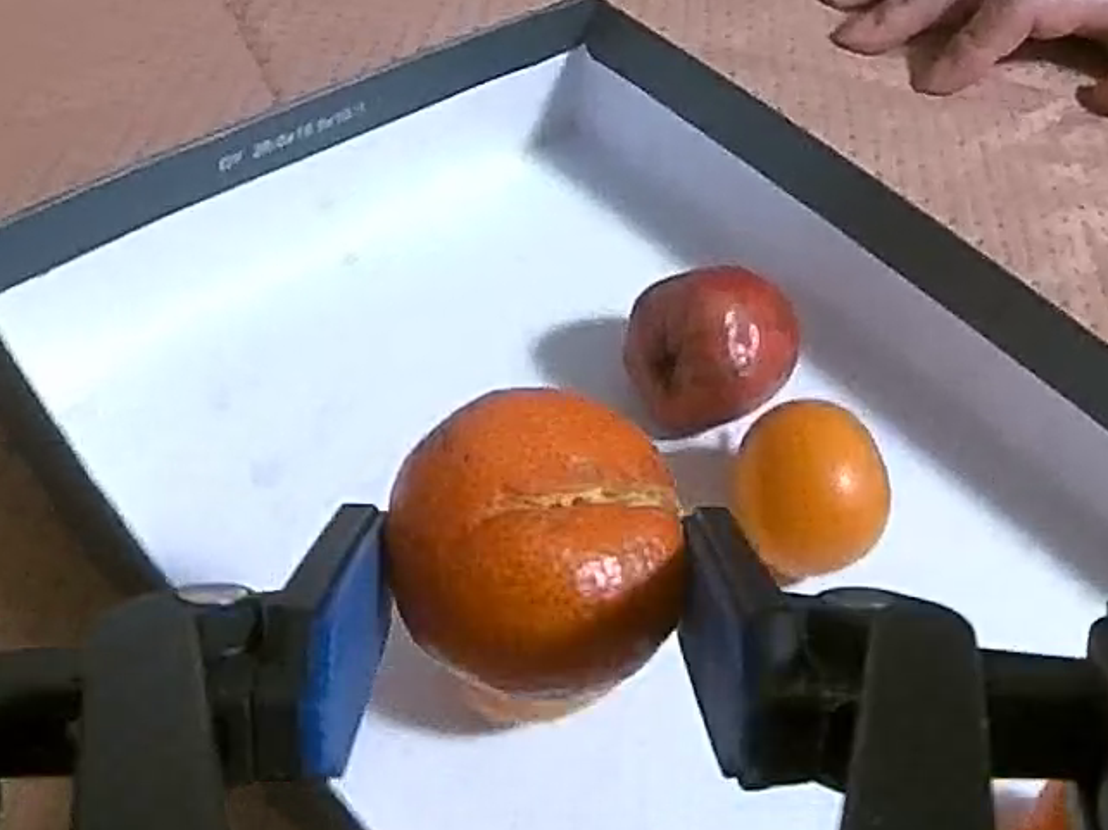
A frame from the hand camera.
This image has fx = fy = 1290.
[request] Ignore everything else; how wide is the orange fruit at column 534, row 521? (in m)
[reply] 0.034 meters
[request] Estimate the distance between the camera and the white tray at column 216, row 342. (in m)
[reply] 0.273 meters
